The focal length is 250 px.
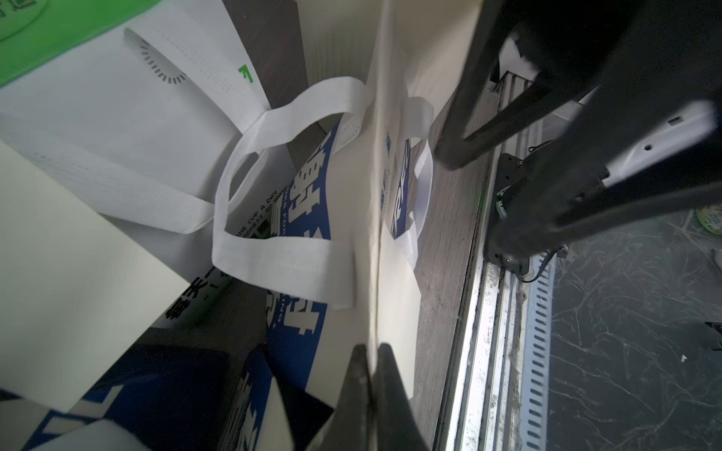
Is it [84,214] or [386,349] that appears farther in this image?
[84,214]

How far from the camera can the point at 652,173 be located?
71mm

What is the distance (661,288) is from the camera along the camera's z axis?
42.3 centimetres

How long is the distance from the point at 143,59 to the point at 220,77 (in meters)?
0.038

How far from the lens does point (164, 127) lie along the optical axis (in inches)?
6.16

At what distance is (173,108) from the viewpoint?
0.521 feet

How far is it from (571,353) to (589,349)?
3.2 cm

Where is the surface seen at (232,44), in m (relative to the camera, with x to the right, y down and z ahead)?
(-0.090, -0.106, 0.166)

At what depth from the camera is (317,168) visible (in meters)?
0.156

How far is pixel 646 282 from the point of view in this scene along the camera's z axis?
16.65 inches

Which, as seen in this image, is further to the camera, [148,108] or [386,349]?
[148,108]

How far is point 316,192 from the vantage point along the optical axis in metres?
0.149

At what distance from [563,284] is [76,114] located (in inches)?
21.60

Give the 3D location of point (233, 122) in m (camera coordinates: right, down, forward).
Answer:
(-0.096, -0.063, 0.179)

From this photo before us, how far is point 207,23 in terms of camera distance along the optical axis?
0.154 meters

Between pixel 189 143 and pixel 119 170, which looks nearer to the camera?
pixel 119 170

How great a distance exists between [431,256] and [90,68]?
1.212 ft
